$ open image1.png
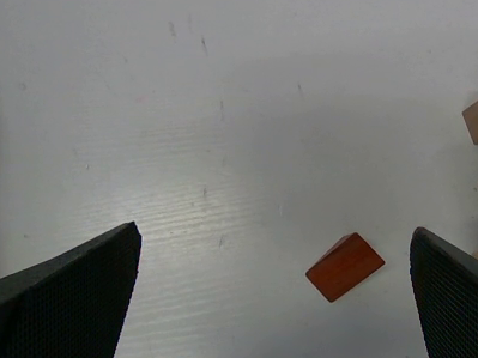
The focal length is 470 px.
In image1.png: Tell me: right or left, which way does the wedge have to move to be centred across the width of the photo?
left
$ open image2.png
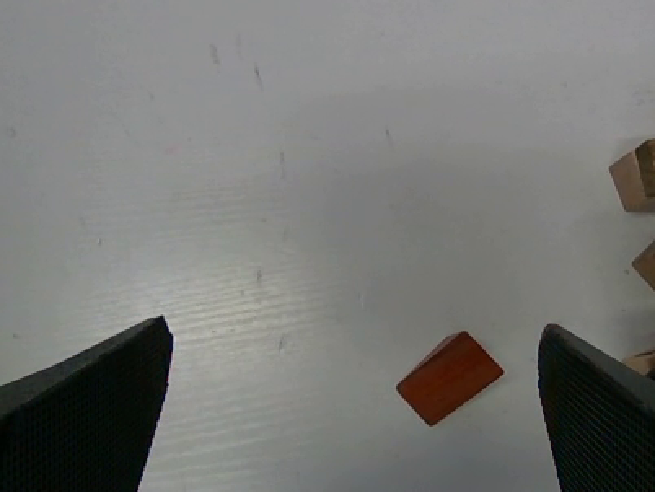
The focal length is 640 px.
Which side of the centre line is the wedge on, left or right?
right
